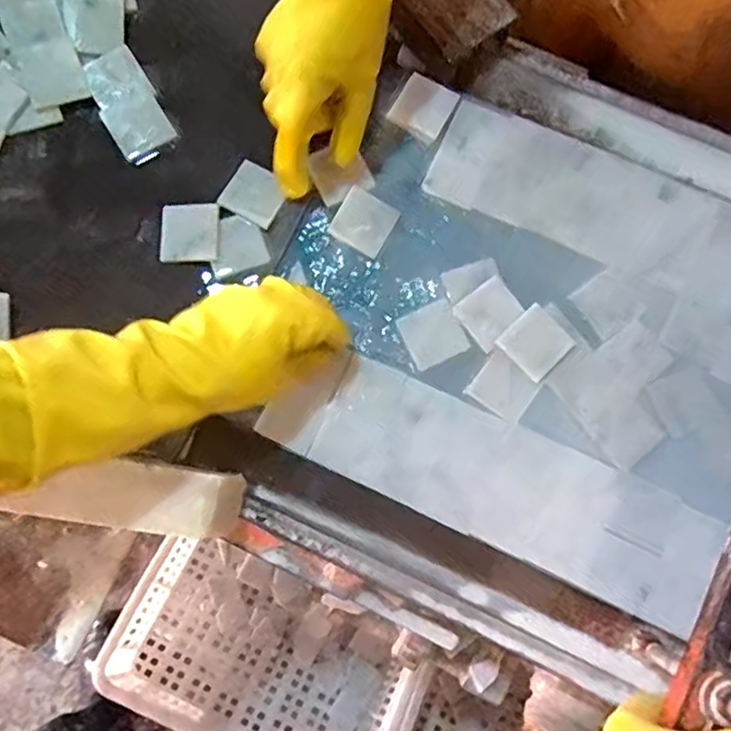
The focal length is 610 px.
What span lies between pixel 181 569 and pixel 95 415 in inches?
29.91

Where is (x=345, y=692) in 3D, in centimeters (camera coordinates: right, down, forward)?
(-3.3, 53.6, 100.5)

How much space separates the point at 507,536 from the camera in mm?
492

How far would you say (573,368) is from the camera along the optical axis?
0.51 metres

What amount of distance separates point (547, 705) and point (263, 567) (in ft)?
2.04

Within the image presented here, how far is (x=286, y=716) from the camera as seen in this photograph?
0.98 metres

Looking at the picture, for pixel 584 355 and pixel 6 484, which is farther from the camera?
pixel 584 355

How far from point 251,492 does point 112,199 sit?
0.913 ft

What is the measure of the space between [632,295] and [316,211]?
11.01 inches

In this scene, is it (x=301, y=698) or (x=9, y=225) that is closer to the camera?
(x=9, y=225)

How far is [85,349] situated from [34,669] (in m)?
1.05

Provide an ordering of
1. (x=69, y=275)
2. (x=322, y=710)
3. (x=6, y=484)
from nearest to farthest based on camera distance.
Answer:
(x=6, y=484)
(x=69, y=275)
(x=322, y=710)

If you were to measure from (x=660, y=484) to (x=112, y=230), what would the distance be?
19.73 inches

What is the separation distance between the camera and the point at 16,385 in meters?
0.34

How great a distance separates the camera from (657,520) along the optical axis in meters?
0.49

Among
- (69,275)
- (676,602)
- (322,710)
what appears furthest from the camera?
(322,710)

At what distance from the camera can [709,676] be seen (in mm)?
363

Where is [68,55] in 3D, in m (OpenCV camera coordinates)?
(-0.250, -0.260, 0.515)

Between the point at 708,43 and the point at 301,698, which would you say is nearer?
the point at 708,43

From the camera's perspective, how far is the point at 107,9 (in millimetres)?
526

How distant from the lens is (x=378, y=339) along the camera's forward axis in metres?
0.53

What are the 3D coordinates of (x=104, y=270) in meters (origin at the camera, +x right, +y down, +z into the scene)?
(-0.225, -0.082, 0.527)

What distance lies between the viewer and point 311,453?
0.51 meters
